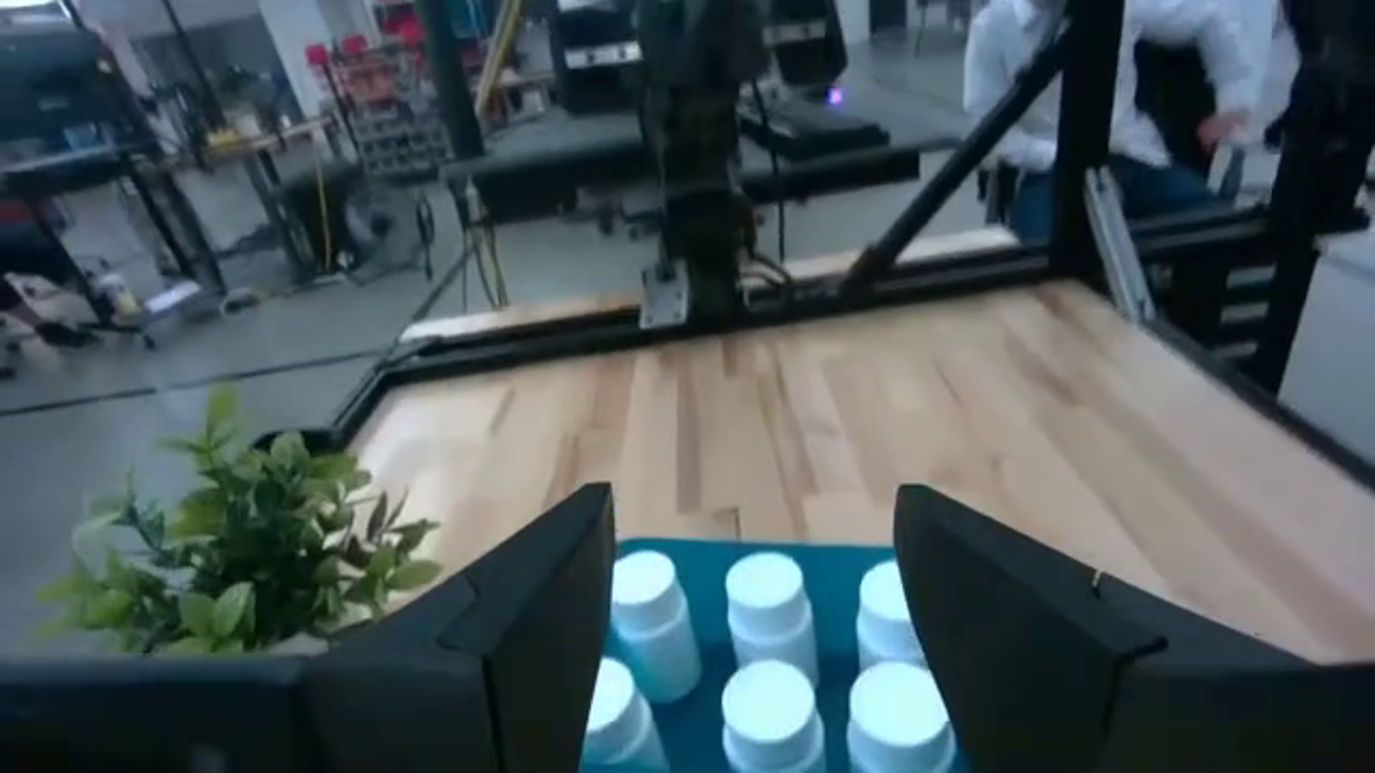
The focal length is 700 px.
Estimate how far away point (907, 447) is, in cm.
50.2
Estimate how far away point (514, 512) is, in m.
0.506
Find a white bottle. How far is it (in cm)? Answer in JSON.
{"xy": [652, 621], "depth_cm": 31.9}
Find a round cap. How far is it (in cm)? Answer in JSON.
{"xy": [765, 698], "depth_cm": 26.0}
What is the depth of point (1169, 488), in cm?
42.3
